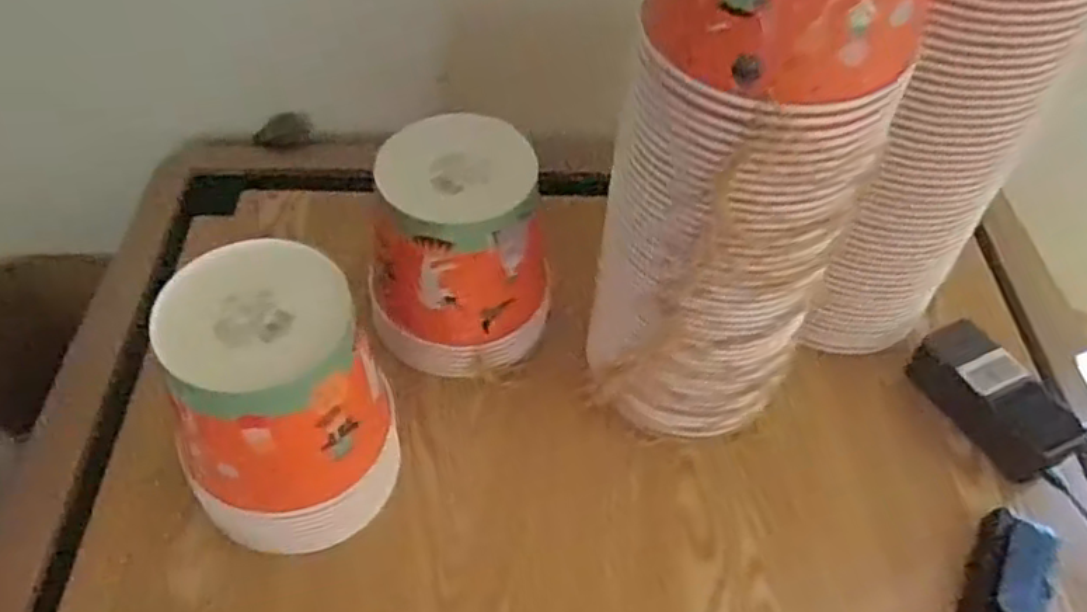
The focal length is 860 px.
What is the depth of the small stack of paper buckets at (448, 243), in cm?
72.2
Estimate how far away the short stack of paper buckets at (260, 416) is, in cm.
62.1
